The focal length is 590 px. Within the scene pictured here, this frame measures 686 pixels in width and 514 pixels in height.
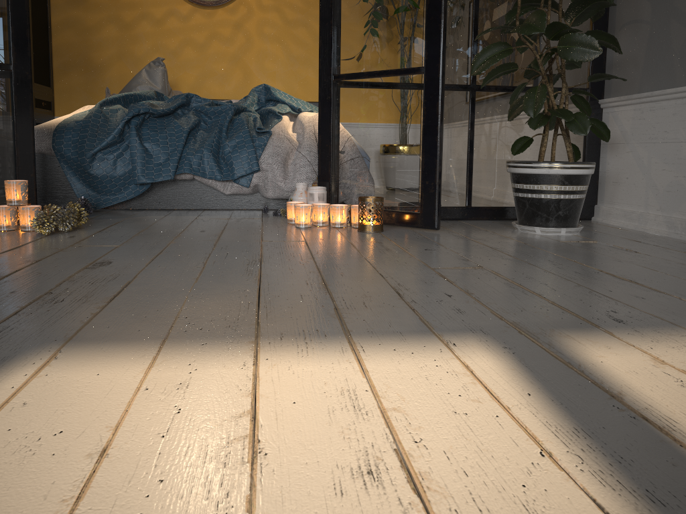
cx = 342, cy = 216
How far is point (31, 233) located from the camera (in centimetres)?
224

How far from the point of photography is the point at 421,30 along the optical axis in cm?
241

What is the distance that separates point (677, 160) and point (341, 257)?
151cm

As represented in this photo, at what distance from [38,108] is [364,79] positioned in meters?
3.30

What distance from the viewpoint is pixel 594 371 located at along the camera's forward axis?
883mm

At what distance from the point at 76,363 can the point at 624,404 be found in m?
0.77

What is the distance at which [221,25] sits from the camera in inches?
204

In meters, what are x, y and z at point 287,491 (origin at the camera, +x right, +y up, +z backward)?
(-0.05, -0.26, -0.56)

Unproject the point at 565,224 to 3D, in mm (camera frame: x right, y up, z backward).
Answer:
(909, -33, -2419)

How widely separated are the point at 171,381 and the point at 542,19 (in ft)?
5.87

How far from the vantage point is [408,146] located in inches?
97.9

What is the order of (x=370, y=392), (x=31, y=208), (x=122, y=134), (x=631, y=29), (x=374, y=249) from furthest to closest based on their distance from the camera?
(x=122, y=134) → (x=631, y=29) → (x=31, y=208) → (x=374, y=249) → (x=370, y=392)

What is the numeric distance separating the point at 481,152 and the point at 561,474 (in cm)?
239

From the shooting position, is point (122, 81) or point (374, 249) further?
point (122, 81)

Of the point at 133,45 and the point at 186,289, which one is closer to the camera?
the point at 186,289

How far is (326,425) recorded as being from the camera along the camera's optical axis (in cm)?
70

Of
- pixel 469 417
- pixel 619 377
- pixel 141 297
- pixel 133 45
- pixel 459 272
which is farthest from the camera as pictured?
pixel 133 45

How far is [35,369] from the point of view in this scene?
0.86 metres

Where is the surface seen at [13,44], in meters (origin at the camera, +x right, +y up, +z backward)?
(-1.39, 0.73, -2.50)

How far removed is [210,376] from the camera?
2.76 ft

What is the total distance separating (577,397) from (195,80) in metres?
4.92

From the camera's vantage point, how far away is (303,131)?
10.6ft

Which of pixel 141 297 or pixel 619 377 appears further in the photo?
pixel 141 297
